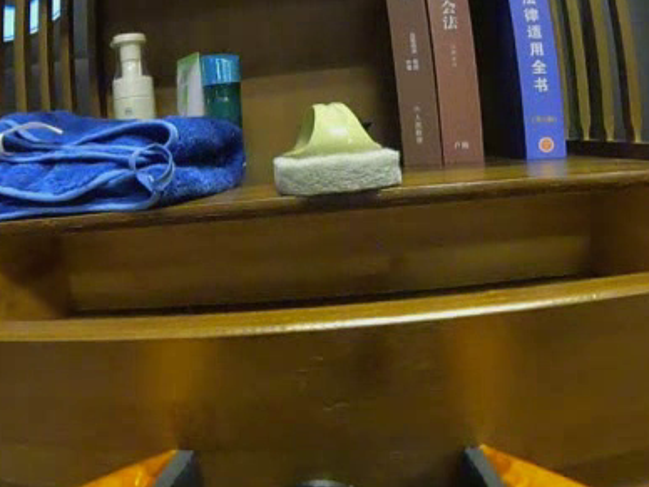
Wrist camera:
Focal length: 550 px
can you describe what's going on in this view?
a brown wooden shelf unit holds a folded blue towel, a couple of bottles, a pale green and white brush-like item and some upright books. below the shelf there's an open drawer or compartment with a curved wooden front. orange and dark gripper tips poke in at the bottom edge.

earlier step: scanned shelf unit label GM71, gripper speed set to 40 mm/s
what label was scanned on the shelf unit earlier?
the scanned shelf unit label was GM71.

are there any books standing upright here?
yes, there are books standing upright on the right side of the shelf.

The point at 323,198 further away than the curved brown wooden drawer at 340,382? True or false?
true

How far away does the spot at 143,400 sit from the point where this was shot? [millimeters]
roughly 138 mm

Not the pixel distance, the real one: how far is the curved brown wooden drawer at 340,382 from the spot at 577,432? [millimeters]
roughly 74 mm

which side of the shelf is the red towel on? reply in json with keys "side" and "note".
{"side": "left", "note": "the towel is blue, not red"}

